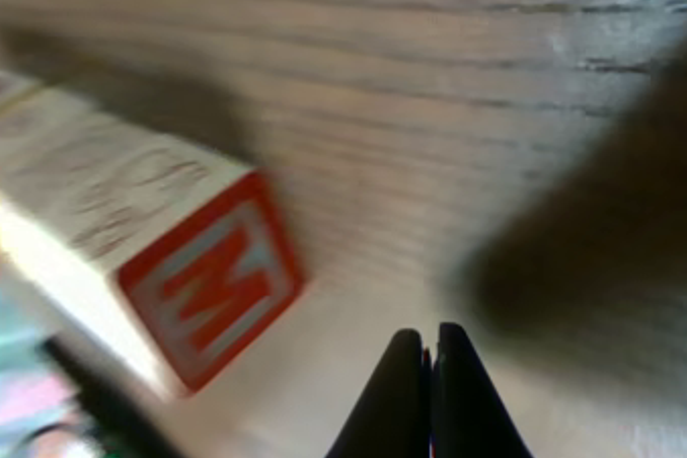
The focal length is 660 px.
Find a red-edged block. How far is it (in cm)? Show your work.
Pixel: (209, 284)
Edges: (151, 333), (284, 237)
Apparent span = √((284 − 151)² + (333 − 237)²) = 164 px
Actual span ≈ 2.7 cm
Depth = focal length × actual span ÷ apparent span = 660 × 2.7 ÷ 164 = 10.9 cm
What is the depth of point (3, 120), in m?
0.145
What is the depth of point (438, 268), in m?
0.091
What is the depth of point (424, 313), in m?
0.101
